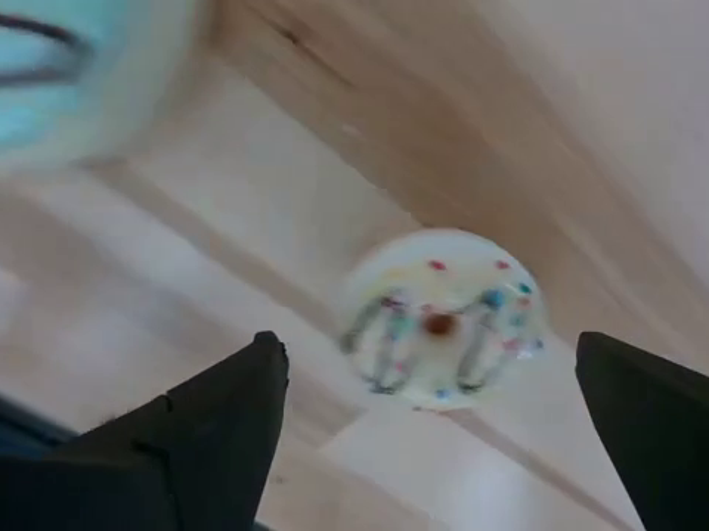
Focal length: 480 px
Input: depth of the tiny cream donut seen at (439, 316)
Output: 10.7 centimeters
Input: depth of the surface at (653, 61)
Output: 8.8 centimeters
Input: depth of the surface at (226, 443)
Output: 7.7 centimeters
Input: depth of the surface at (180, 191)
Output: 11.6 centimeters
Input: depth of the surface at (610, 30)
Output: 8.6 centimeters
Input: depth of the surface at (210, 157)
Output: 11.0 centimeters
